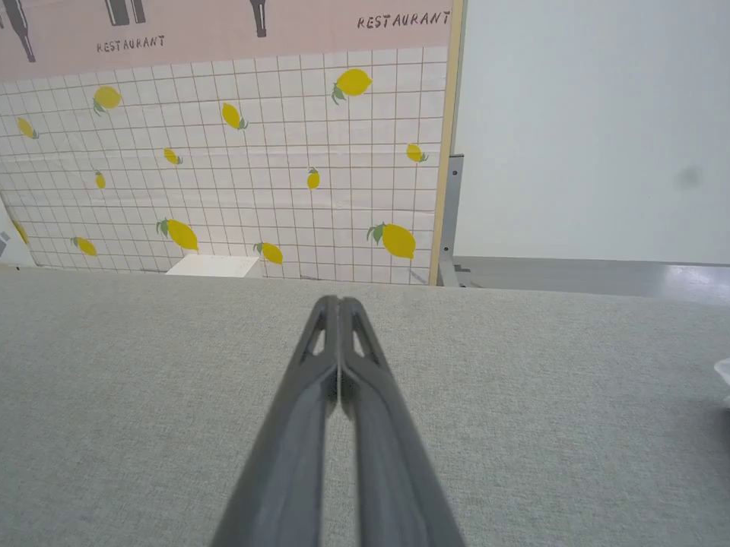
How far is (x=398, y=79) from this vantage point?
77.0 centimetres

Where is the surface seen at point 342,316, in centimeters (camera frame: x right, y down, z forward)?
(-0.6, 1.1, 9.6)

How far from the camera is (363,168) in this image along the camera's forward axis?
0.862 metres

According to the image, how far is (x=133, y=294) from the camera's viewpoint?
42.9 centimetres

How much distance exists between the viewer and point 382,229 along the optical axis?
92.8 centimetres

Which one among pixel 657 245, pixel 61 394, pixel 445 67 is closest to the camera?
pixel 61 394

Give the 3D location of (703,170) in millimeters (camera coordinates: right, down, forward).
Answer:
(803, -246, 948)

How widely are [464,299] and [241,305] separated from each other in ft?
0.798

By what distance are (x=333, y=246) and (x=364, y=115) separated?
323 mm

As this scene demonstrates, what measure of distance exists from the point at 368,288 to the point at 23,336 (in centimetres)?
37.6

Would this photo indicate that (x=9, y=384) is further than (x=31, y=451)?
Yes

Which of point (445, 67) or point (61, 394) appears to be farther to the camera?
point (445, 67)

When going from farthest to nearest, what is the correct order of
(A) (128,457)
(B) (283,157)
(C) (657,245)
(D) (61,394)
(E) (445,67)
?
(C) (657,245)
(B) (283,157)
(E) (445,67)
(D) (61,394)
(A) (128,457)

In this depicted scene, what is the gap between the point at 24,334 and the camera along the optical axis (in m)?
0.353

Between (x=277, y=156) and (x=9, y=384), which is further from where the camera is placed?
(x=277, y=156)

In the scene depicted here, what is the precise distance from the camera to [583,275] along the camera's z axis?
1113 mm

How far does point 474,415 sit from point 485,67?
34.03 inches

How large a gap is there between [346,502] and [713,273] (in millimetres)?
1280

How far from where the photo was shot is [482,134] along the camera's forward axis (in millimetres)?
957

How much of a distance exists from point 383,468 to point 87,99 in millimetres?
1134

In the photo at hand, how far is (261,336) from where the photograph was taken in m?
0.346

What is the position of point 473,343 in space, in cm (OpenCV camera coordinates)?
(9.6, 6.2, 34.4)

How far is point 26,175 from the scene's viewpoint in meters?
0.962
